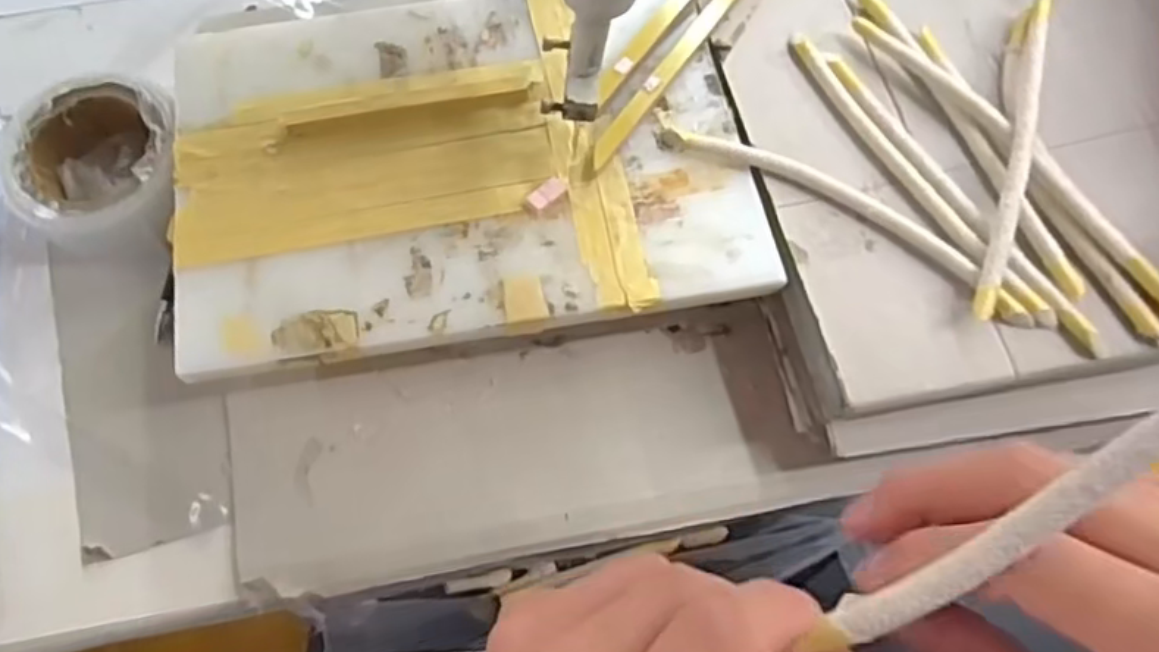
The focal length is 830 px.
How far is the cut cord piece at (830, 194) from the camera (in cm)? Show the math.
Endpoints: (658, 125), (1028, 311)
Physical size: about 20.7 cm
Size in the image = sqrt((1028 - 658)^2 + (311 - 125)^2) = 414 px
Distance from the camera = focal length * physical size / size in the image = 830 * 20.7 / 414 = 41.5 cm
